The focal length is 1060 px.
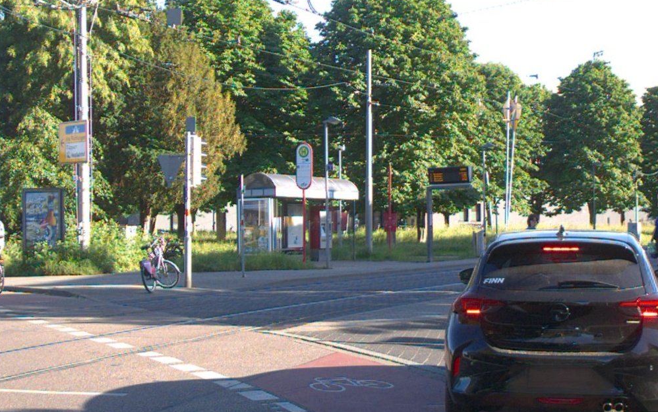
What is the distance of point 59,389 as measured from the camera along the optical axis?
32.9ft

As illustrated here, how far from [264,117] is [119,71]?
16.8 meters

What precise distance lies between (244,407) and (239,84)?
140ft

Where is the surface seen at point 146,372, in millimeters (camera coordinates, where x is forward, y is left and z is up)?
(11133, 1905, -1650)

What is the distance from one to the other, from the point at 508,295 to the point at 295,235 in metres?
32.5

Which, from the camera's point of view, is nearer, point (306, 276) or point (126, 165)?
point (306, 276)

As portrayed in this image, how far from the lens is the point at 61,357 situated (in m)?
12.4

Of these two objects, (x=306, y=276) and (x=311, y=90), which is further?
(x=311, y=90)

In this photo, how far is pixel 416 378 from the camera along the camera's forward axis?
1066cm

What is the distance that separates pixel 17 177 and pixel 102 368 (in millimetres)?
27914

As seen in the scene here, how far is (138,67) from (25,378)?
3074 cm

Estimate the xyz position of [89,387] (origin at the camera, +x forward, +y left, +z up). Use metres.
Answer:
(10.09, 2.26, -1.64)

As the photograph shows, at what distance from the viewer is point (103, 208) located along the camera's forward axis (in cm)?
3957

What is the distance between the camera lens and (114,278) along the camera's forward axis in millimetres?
27847

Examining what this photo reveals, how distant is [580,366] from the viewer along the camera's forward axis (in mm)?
7024

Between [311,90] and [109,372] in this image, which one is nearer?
[109,372]

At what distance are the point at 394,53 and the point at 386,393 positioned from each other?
41.4 metres

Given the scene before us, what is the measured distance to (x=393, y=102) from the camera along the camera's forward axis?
51.6 metres

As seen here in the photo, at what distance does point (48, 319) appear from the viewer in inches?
678

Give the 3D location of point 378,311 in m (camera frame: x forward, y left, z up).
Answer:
(17.87, -0.82, -1.69)

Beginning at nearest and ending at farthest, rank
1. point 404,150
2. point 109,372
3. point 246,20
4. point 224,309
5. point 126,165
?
point 109,372 < point 224,309 < point 126,165 < point 246,20 < point 404,150

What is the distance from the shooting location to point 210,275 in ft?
92.2

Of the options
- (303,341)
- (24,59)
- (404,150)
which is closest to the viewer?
(303,341)
